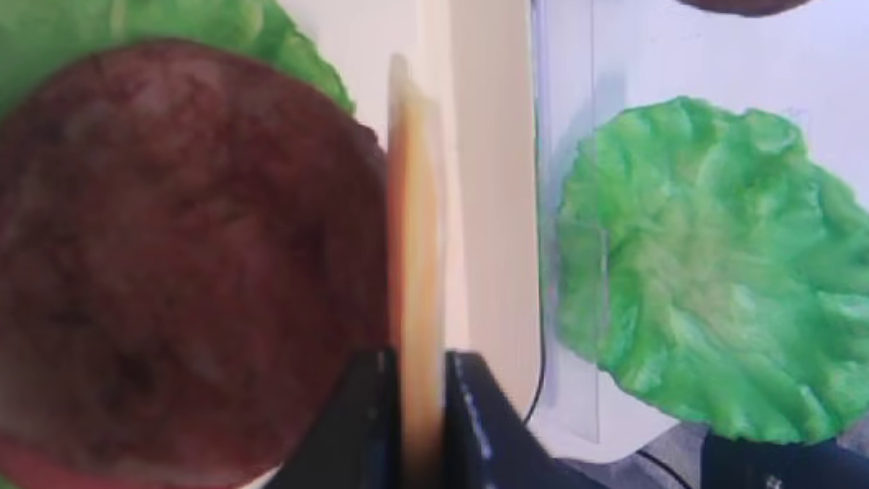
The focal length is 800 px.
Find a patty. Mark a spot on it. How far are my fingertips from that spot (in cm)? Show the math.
Where the fingertips would meet: pixel (419, 384), depth ≈ 12.1 cm
Patty: pixel (165, 292), depth ≈ 15.2 cm
Forward = object depth - fingertip depth = 15.2 - 12.1 = 3.1 cm
Right of the fingertips ≈ -4.8 cm
Down from the fingertips ≈ -1.0 cm
Distance = √(forward² + right² + down²) = √(3.1² + (-4.8)² + (-1.0)²) = 5.8 cm
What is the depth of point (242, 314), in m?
0.16
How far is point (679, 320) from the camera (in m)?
0.28
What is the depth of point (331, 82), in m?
0.19
